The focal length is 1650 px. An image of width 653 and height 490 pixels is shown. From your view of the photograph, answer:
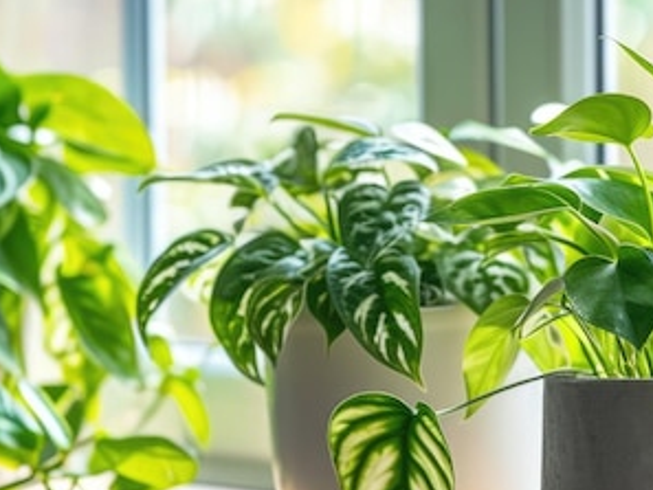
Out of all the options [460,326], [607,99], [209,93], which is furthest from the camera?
[209,93]

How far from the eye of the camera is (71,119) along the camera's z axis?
1338mm

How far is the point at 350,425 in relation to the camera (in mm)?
886

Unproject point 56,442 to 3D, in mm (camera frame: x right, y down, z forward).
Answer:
(-199, 146, 1232)

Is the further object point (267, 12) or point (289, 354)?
point (267, 12)

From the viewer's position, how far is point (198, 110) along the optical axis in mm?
1546

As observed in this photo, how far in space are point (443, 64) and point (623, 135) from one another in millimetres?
453

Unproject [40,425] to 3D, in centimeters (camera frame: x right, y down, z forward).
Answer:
(-21, 13, 123)

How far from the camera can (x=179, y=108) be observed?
1.56 m

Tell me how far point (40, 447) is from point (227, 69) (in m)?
0.44

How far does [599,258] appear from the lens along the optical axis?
833 mm

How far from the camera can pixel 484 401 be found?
99 centimetres

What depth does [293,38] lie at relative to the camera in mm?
1474

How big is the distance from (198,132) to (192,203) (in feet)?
0.21

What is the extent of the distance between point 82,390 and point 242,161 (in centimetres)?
37

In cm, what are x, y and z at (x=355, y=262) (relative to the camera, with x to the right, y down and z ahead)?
(2, 1, 96)

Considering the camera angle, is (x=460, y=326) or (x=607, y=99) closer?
(x=607, y=99)

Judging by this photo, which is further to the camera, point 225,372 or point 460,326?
point 225,372

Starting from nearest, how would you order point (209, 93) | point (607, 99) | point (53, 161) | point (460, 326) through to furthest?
point (607, 99)
point (460, 326)
point (53, 161)
point (209, 93)

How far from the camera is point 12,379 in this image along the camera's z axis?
50.0 inches

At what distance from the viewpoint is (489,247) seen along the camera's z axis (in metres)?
0.96

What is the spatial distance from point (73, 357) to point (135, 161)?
186mm

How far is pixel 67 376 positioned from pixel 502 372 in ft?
1.68
